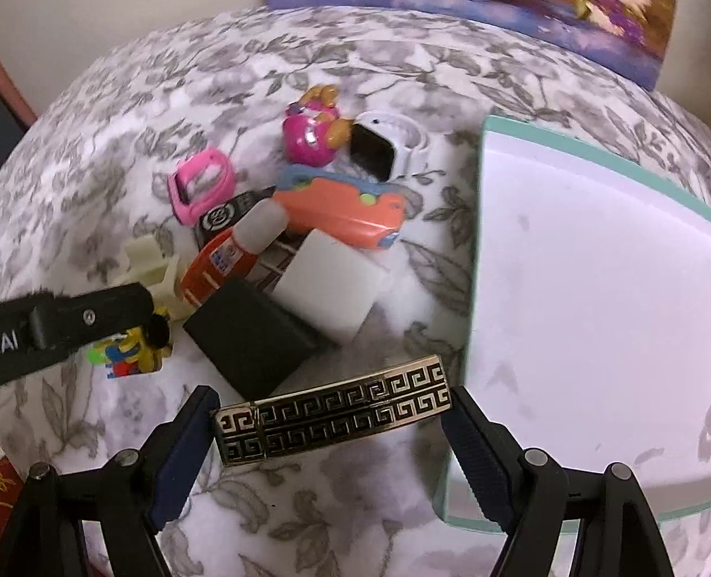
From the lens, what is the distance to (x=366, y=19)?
320 mm

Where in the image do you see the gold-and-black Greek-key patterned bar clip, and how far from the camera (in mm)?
(335, 409), 101 mm

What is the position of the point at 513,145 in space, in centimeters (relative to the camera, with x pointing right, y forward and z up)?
(11.2, 19.9, 10.1)

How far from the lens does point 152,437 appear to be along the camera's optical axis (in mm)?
74

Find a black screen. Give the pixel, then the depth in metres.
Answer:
[378,147], 0.189 metres

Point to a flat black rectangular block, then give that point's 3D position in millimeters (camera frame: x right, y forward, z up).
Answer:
(251,344), at (-45, 136, -24)

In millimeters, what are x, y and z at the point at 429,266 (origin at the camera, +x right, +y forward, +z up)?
(41, 181, 12)

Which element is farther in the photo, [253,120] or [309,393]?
[253,120]

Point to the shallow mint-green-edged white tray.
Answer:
(484, 212)

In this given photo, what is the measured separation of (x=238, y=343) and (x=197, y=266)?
5.4 cm

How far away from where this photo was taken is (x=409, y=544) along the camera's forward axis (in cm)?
12.3

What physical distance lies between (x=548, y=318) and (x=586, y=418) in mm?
60

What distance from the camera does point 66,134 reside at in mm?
311

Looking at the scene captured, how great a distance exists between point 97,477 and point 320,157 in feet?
0.647

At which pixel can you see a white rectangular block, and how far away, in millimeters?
[329, 285], 148 millimeters

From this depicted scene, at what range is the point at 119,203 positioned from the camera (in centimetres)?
22.6

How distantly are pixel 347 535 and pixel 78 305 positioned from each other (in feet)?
0.500

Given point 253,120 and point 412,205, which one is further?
point 253,120

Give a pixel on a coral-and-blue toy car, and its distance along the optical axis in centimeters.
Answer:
(346, 209), 16.8 centimeters

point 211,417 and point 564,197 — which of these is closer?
point 211,417

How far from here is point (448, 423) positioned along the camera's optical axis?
108mm

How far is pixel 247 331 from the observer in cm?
13.7

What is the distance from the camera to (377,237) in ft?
0.556
